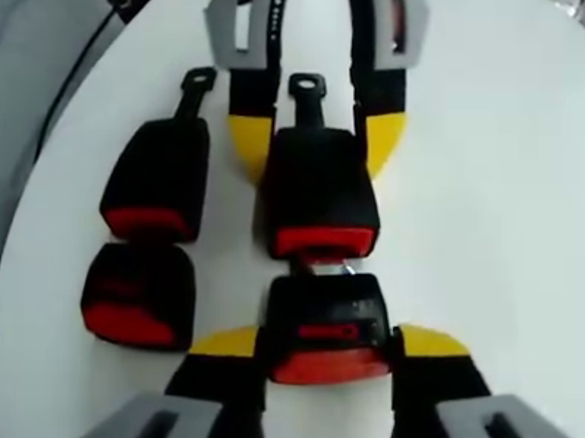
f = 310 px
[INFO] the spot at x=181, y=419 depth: 56 millimetres
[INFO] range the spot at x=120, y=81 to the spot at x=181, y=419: 273 millimetres
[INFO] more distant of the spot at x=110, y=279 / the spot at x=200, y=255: the spot at x=200, y=255
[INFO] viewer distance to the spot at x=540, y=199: 176 millimetres
